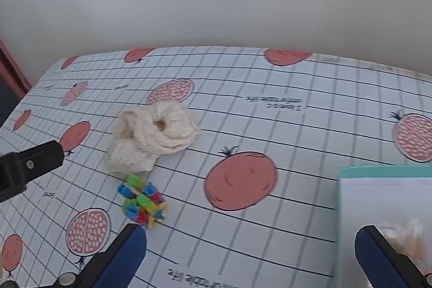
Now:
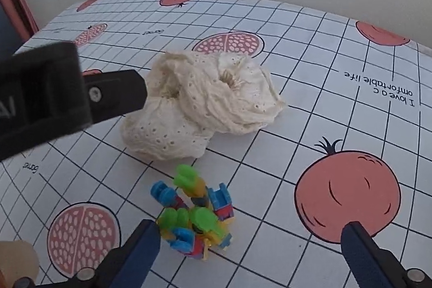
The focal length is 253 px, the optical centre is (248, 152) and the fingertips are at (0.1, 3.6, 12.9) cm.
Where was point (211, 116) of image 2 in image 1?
[150, 146]
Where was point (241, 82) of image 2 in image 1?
[169, 121]
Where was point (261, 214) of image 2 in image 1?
[184, 198]
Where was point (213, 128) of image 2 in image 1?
[155, 152]
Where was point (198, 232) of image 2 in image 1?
[143, 207]
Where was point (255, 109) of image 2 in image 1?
[179, 137]
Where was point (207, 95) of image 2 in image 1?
[145, 134]
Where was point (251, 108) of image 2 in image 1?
[177, 136]
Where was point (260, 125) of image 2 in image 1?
[184, 146]
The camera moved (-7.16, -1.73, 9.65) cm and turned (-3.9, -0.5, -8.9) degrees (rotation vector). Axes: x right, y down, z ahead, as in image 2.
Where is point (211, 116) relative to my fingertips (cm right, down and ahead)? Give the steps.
In image 1: (150, 146)
Lens distortion: too large to triangulate
Depth by eye ≈ 14.2 cm
Right of the camera = (x − centre x) × depth ÷ focal length = (211 − 248) × 14.2 ÷ 253 = -2.1 cm
Down from the camera = (y − centre y) × depth ÷ focal length = (116 − 152) × 14.2 ÷ 253 = -2.0 cm
From the fingertips = (right, down, depth) − fingertips = (-2.1, -2.0, 14.2) − (0.1, 3.6, 12.9) = (-2.2, -5.6, 1.3) cm
Between the fingers? no
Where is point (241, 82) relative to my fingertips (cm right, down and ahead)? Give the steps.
In image 1: (169, 121)
Lens distortion: too large to triangulate
Depth by eye ≈ 16.9 cm
Right of the camera = (x − centre x) × depth ÷ focal length = (241 − 248) × 16.9 ÷ 253 = -0.5 cm
Down from the camera = (y − centre y) × depth ÷ focal length = (82 − 152) × 16.9 ÷ 253 = -4.7 cm
From the fingertips = (right, down, depth) − fingertips = (-0.5, -4.7, 16.9) − (0.1, 3.6, 12.9) = (-0.6, -8.3, 4.0) cm
Between the fingers? no
